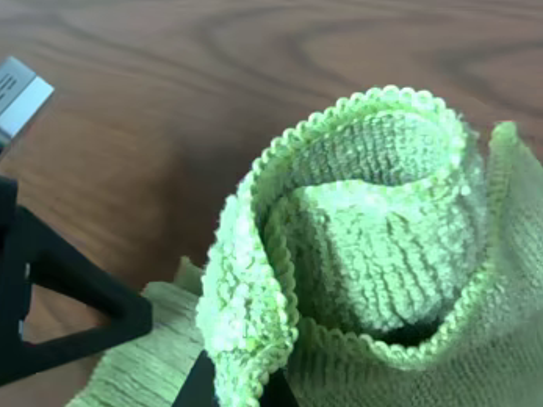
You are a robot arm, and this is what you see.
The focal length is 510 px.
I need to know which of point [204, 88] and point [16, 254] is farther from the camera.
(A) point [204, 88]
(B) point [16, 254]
(A) point [204, 88]
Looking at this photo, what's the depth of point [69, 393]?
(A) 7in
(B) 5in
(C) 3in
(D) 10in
(D) 10in
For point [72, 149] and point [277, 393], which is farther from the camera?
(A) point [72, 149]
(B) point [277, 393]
(A) point [72, 149]
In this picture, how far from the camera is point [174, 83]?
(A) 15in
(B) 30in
(A) 15in
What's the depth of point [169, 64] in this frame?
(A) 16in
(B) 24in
(A) 16in
